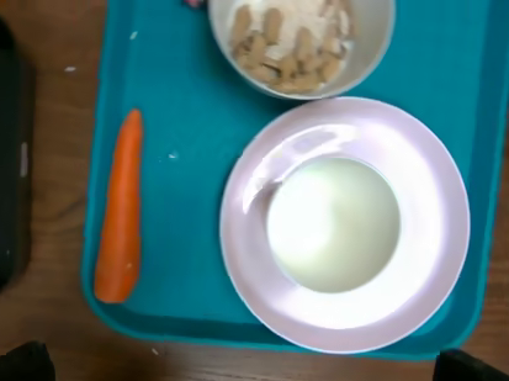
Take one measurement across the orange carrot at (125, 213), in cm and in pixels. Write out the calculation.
Physical size ≈ 13.4 cm
Edge pixels: (112, 303), (140, 116)
Size in the image = √((140 − 112)² + (303 − 116)²) = 189 px
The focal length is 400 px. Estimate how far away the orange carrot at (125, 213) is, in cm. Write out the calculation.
Depth = focal length × physical size ÷ size in the image = 400 × 13.4 ÷ 189 = 28.4 cm
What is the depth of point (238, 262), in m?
0.296
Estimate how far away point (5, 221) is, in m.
0.288
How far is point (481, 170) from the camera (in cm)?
31.0
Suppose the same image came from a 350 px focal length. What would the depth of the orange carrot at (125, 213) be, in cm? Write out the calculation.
Depth = focal length × physical size ÷ size in the image = 350 × 13.4 ÷ 189 = 24.8 cm
